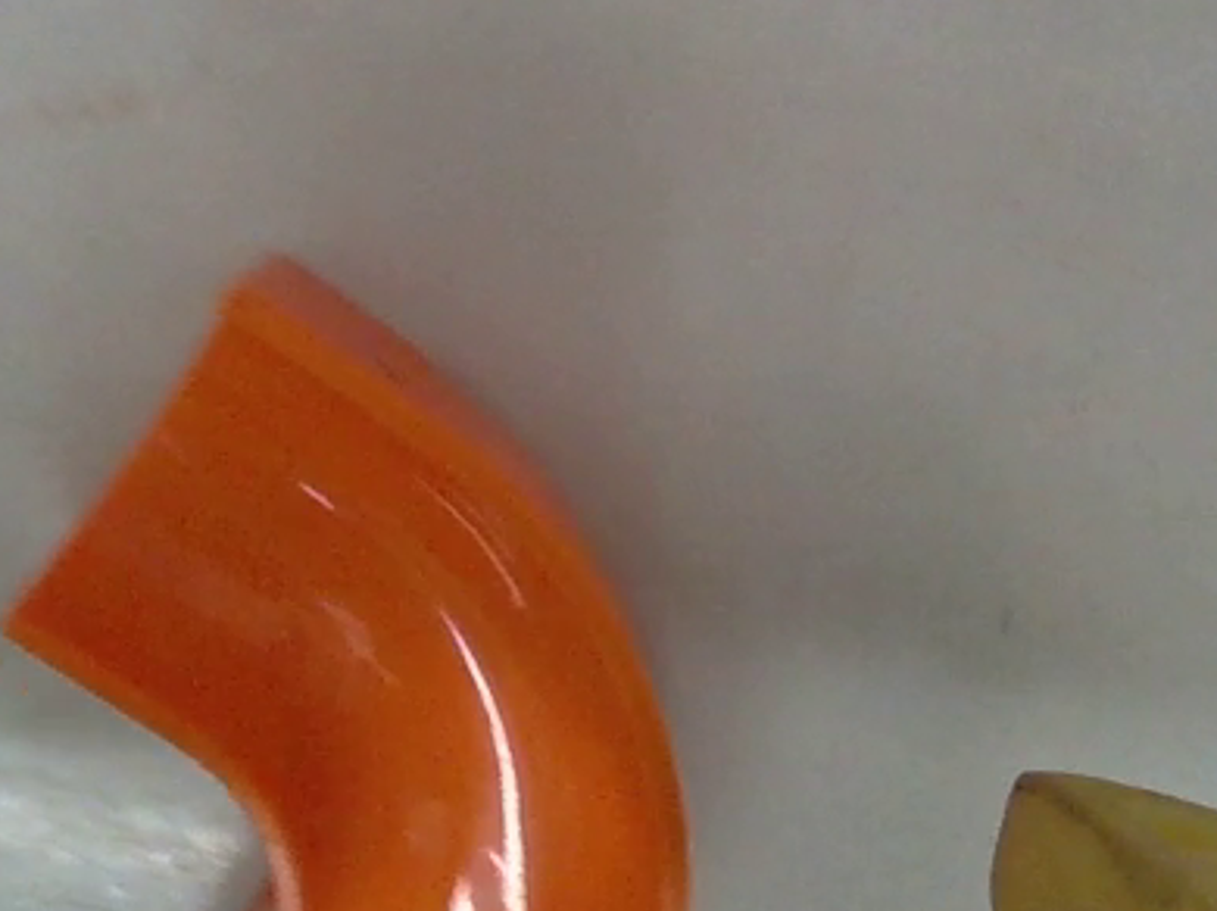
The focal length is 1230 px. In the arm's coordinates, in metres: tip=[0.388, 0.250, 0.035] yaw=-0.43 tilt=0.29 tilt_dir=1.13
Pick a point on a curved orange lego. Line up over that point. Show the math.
Curved orange lego: pixel (416, 734)
Spot straight below the gripper: (488, 808)
Gap right in the image ≈ -0.006 m
Gap up in the image ≈ 0.007 m
Image right, in the arm's axes = (cos(yaw), sin(yaw)) = (cos(-0.43), sin(-0.43)) = (0.909, -0.417)
Image up, in the arm's axes = (-sin(yaw), cos(yaw)) = (0.417, 0.909)
Move = gap right × image right + gap up × image up = -0.006 × (0.909, -0.417) + 0.007 × (0.417, 0.909) = (-0.003, 0.009) m
New position = tip + move = (0.388, 0.250) + (-0.003, 0.009) = (0.385, 0.259) m
Length of the move = √((-0.003)² + 0.009²) = 0.009 m
Lined up to begin with (within 0.02 m)? 0.009 < 0.02, so yes
